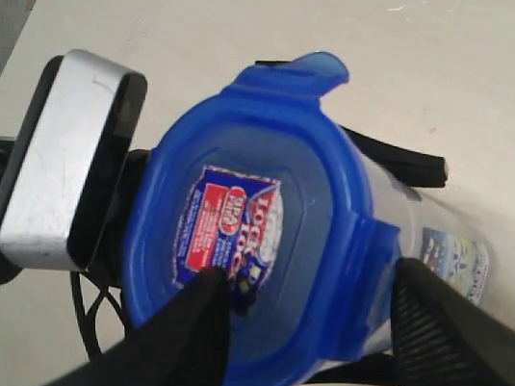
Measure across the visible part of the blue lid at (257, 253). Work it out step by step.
Real size ≈ 6.8 cm
Endpoints: (209, 99), (298, 381)
Size in pixels = √((298 − 209)² + (381 − 99)²) = 296 px
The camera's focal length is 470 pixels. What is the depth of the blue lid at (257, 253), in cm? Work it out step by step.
Depth = focal length × real size ÷ size in pixels = 470 × 6.8 ÷ 296 = 10.8 cm
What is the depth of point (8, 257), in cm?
15.4
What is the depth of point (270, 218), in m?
0.11
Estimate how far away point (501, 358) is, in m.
0.07
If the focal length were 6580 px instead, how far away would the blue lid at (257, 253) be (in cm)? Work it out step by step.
Depth = focal length × real size ÷ size in pixels = 6580 × 6.8 ÷ 296 = 151.2 cm
